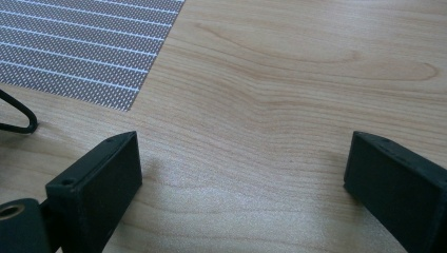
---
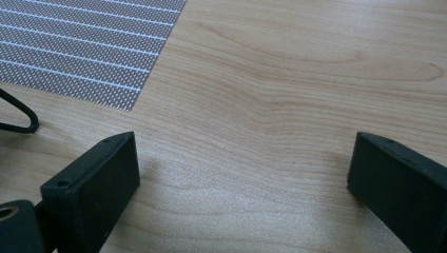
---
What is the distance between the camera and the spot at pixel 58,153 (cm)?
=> 10.4
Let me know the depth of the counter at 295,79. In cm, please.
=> 12.2
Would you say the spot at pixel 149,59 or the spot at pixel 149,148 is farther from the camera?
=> spot at pixel 149,59
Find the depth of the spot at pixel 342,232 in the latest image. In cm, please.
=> 8.9
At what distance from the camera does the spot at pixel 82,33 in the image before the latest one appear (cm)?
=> 13.9
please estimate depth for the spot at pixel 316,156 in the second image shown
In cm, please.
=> 10.3
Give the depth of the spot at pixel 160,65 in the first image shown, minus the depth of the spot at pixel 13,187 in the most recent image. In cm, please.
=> 3.1
